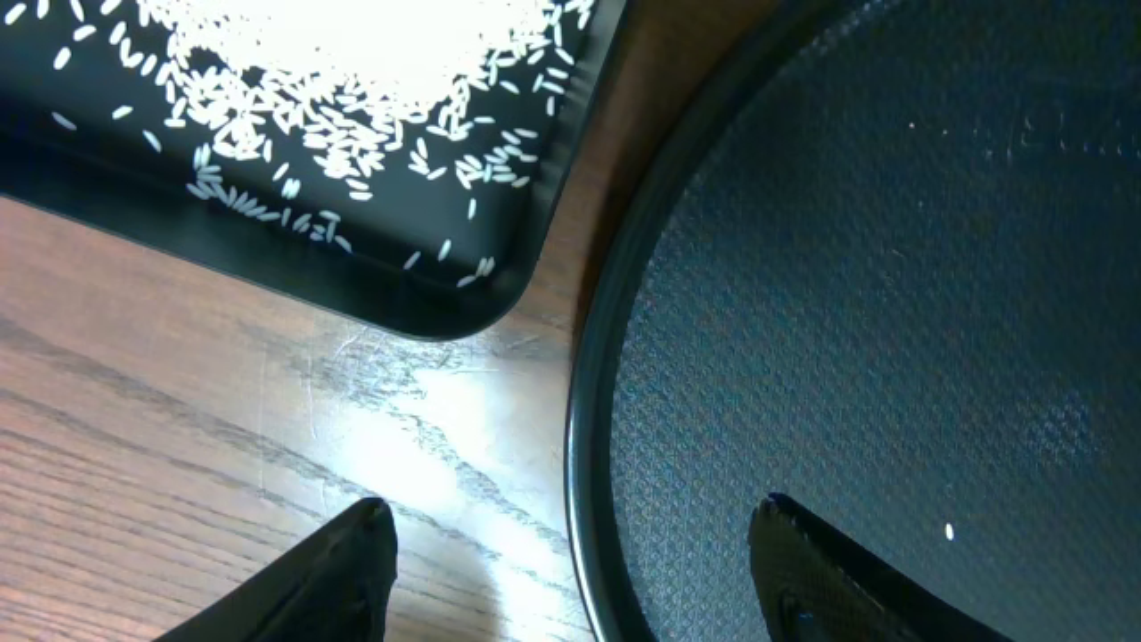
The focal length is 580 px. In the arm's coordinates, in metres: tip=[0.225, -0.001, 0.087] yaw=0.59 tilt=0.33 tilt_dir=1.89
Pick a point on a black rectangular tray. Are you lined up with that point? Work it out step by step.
Black rectangular tray: pixel (428, 305)
Where the gripper would land: (542, 380)
Error right in the picture ≈ -0.035 m
Error up in the picture ≈ 0.027 m
Picture right, in the arm's axes = (cos(yaw), sin(yaw)) = (cos(0.59), sin(0.59)) = (0.831, 0.556)
Picture up, in the arm's axes = (-sin(yaw), cos(yaw)) = (-0.556, 0.831)
Move = error right * picture right + error up * picture up = -0.035 * (0.831, 0.556) + 0.027 * (-0.556, 0.831) = (-0.044, 0.003) m
Target = tip + move = (0.225, -0.001) + (-0.044, 0.003) = (0.181, 0.002) m
Length of the move = sqrt((-0.044)^2 + 0.003^2) = 0.044 m
Lined up (within 0.02 m)? 0.044 >= 0.02, so no
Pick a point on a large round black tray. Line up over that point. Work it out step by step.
Large round black tray: pixel (856, 268)
Where the gripper would land: (542, 380)
Error right in the picture ≈ 0.105 m
Error up in the picture ≈ 0.039 m
Picture right, in the arm's axes = (cos(yaw), sin(yaw)) = (cos(0.59), sin(0.59)) = (0.831, 0.556)
Picture up, in the arm's axes = (-sin(yaw), cos(yaw)) = (-0.556, 0.831)
Move = error right * picture right + error up * picture up = 0.105 * (0.831, 0.556) + 0.039 * (-0.556, 0.831) = (0.066, 0.091) m
Target = tip + move = (0.225, -0.001) + (0.066, 0.091) = (0.291, 0.090) m
Length of the move = sqrt(0.066^2 + 0.091^2) = 0.112 m
Lined up to begin with (within 0.02 m)? 0.112 >= 0.02, so no
